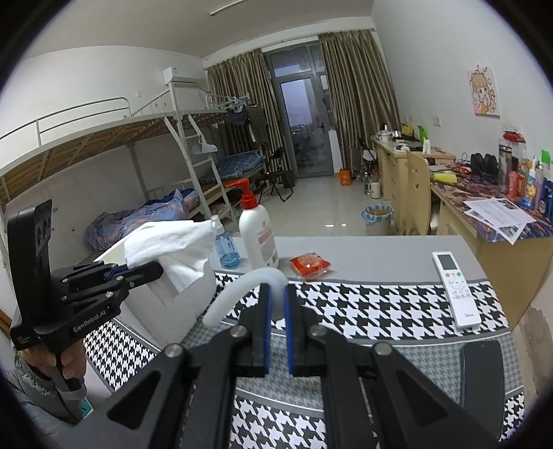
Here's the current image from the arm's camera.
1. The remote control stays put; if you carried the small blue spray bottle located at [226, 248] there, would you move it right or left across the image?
right
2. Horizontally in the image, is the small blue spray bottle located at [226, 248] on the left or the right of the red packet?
left
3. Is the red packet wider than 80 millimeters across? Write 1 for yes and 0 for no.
0
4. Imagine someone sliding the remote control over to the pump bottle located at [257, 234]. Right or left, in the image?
left
